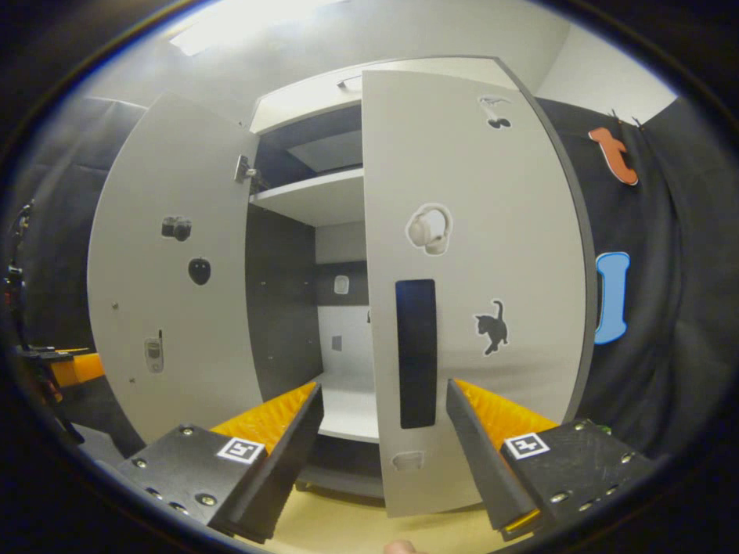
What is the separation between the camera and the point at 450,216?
24.5 centimetres

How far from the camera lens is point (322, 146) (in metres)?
0.509

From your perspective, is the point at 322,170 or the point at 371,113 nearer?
the point at 371,113

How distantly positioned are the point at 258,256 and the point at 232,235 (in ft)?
0.302

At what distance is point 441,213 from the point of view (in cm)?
24.6

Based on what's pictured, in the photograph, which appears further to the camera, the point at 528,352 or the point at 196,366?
the point at 196,366

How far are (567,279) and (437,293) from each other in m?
0.160

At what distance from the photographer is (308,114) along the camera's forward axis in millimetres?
367

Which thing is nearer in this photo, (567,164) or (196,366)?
(567,164)

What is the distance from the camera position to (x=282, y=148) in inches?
19.14

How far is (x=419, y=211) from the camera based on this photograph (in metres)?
0.249

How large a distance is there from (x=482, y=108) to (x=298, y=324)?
2.056 ft

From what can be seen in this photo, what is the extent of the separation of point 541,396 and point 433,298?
8.10 inches

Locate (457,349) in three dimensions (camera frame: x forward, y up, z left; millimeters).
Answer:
(241, -87, -92)

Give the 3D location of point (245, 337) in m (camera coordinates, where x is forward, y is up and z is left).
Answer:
(0.406, -0.124, 0.228)

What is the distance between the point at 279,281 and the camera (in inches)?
21.21

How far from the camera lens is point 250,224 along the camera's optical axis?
44.6cm

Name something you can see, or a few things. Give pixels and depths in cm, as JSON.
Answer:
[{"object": "cabinet", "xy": [326, 307], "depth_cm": 66.9}]
